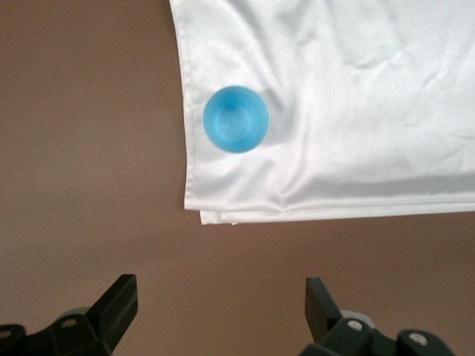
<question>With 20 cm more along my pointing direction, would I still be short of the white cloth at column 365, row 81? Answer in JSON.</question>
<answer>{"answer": true}</answer>
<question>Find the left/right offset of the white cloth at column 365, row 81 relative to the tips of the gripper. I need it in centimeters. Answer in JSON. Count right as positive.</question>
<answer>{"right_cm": 18.2}</answer>
